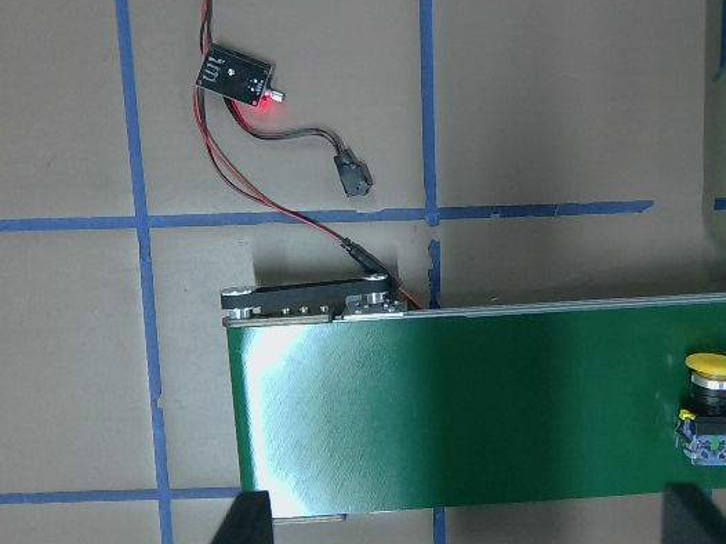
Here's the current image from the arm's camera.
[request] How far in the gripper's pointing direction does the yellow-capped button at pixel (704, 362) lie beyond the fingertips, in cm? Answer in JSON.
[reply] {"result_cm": 31.0}
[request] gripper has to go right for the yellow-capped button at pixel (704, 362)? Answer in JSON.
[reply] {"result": true}
